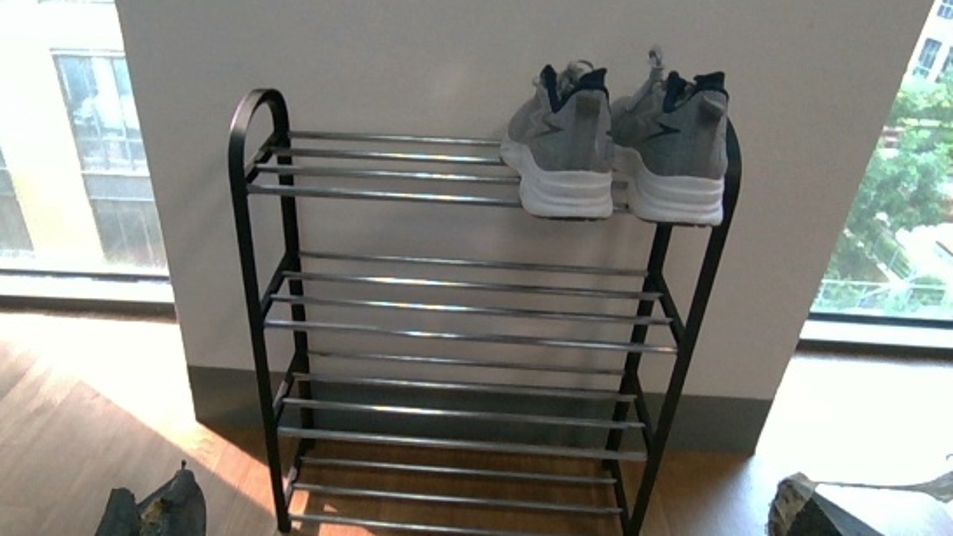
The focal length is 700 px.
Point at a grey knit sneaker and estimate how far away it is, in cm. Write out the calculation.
Position in the image: (555, 144)
Edges: (556, 72), (556, 217)
Span in pixels = 217 − 72 = 145 px
True span ≈ 12.3 cm
Distance from the camera = focal length × true span ÷ span in pixels = 700 × 12.3 ÷ 145 = 59.4 cm
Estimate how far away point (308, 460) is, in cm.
97.7
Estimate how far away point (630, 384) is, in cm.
100.9
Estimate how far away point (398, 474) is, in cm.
98.2
